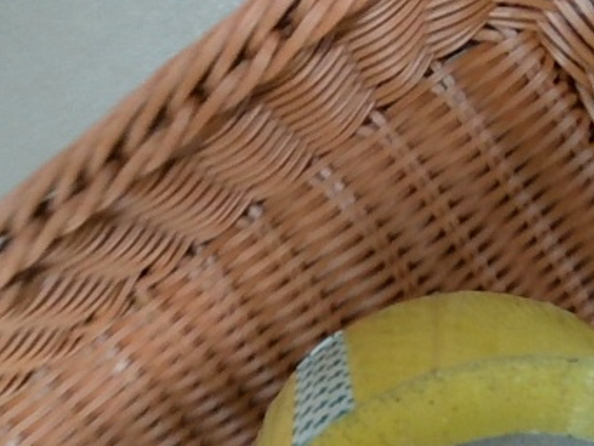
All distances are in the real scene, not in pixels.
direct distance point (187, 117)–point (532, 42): 11 cm
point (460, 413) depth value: 11 cm
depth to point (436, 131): 20 cm
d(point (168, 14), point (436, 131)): 8 cm
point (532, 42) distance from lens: 19 cm
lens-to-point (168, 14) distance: 19 cm
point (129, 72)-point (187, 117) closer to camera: point (187, 117)
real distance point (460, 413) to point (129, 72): 13 cm
